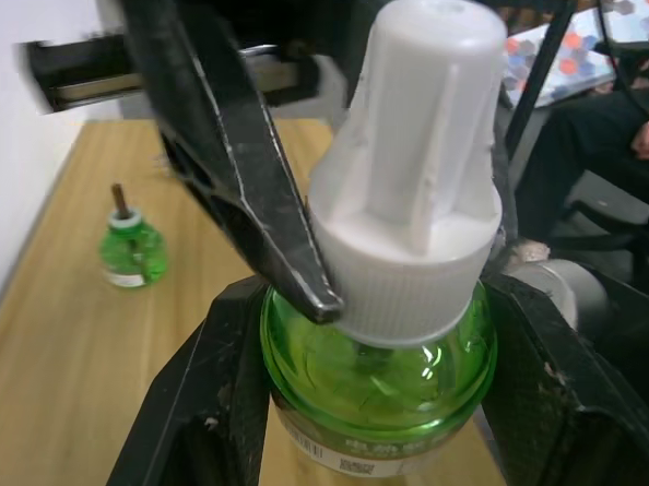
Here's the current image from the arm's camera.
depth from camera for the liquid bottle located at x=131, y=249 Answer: Depth: 29.2cm.
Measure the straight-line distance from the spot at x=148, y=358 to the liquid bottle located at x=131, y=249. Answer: Estimated: 7.3cm.
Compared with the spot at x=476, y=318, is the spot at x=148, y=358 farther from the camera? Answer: Yes
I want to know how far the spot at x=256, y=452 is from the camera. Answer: Roughly 7.0cm from the viewpoint.
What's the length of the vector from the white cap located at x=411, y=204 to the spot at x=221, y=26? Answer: I'd say 4.6cm.
